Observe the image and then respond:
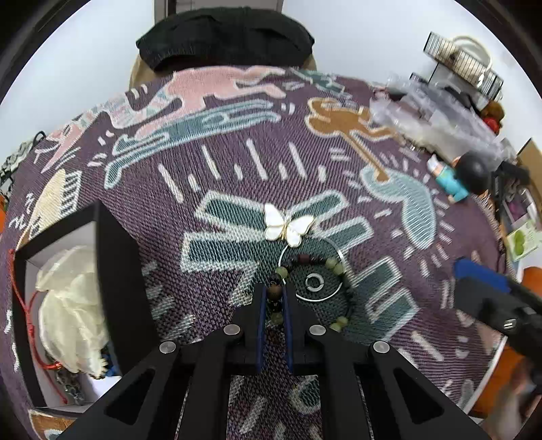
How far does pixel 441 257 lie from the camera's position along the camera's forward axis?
169mm

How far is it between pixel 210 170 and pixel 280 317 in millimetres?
139

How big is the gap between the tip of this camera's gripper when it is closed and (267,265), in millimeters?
20

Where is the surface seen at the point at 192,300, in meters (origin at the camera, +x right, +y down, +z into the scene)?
(-0.053, 0.043, 0.127)

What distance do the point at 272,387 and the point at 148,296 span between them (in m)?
0.102

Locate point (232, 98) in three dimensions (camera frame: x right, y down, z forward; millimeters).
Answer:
(-59, -202, 255)

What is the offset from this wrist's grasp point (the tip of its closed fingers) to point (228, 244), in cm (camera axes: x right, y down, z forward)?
(-3.2, -2.8, 1.9)

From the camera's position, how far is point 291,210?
170mm

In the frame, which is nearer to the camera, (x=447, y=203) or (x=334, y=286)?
(x=334, y=286)

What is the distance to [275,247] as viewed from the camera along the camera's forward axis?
0.152 metres

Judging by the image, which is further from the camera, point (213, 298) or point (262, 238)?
point (262, 238)

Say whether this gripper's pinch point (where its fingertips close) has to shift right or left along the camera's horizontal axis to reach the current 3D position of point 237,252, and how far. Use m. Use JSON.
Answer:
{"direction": "left", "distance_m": 0.025}

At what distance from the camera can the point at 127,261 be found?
0.107 meters

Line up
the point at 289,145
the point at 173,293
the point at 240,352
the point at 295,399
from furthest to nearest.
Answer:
the point at 289,145
the point at 173,293
the point at 295,399
the point at 240,352

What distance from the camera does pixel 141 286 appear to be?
11.7cm

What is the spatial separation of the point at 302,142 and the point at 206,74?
0.222 metres

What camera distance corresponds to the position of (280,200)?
174mm

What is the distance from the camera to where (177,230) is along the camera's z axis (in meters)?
0.148

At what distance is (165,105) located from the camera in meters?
0.236

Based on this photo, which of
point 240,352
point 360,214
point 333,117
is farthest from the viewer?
point 333,117

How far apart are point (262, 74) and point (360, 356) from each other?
40.7 centimetres

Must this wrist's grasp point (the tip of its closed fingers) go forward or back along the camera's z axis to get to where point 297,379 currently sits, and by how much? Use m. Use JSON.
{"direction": "back", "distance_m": 0.021}

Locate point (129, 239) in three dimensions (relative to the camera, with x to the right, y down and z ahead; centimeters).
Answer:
(-10.0, 0.3, 12.1)

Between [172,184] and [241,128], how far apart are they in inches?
4.20

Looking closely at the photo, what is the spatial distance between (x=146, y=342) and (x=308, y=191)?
170 mm

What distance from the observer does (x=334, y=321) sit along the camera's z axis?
0.431 ft

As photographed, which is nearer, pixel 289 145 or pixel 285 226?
pixel 285 226
